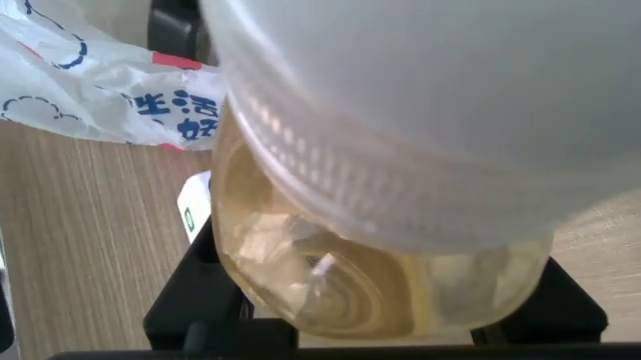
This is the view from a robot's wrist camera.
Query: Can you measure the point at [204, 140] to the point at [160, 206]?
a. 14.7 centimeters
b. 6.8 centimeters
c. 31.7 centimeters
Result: b
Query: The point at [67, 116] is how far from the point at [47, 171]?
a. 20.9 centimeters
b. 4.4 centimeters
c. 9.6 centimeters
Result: b
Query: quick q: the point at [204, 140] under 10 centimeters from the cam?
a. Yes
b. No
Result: b
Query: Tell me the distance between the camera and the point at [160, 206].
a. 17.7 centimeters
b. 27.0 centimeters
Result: b
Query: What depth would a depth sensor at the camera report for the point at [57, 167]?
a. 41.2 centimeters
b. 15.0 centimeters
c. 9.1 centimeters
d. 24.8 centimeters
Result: d
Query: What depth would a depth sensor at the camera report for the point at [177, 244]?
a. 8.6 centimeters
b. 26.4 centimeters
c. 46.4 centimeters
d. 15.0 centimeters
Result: b
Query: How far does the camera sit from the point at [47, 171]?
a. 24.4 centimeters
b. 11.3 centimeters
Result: a
